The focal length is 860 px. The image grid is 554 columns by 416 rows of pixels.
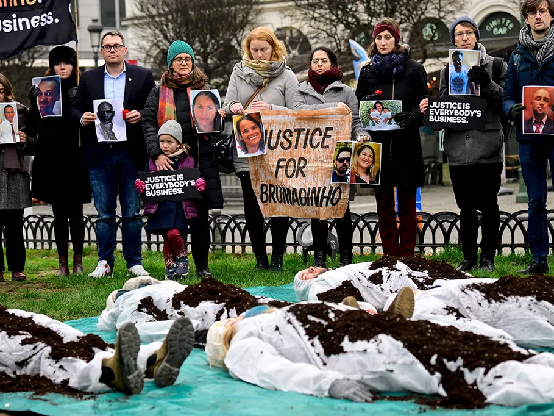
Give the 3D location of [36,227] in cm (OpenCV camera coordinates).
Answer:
(-409, 34, 1470)

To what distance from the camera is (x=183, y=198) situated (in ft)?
28.8

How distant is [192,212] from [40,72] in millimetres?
36183

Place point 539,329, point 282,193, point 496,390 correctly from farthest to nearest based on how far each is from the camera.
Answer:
point 282,193 → point 539,329 → point 496,390

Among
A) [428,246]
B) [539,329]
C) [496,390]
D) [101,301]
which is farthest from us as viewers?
[428,246]

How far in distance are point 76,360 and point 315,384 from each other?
4.26 ft

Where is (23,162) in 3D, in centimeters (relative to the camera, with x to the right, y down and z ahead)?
(-287, -51, 975)

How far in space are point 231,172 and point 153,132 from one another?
117 centimetres

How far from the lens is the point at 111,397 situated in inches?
176

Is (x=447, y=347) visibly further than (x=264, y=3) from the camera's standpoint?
No

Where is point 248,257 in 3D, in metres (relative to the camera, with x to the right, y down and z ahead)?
(-0.38, 0.66, 11.55)

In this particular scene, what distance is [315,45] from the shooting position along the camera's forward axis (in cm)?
3917

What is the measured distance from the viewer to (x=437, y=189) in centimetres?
2945

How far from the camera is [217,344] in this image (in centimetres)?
496

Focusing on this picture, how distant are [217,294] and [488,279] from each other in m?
1.80

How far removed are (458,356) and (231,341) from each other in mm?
1311

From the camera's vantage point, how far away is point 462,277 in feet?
20.0

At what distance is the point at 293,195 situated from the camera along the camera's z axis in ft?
29.9

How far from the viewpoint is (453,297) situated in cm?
537

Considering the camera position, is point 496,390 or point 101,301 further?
point 101,301

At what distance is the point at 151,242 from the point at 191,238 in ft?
13.9

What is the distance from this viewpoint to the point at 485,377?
13.2ft

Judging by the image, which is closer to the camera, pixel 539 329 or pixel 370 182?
pixel 539 329
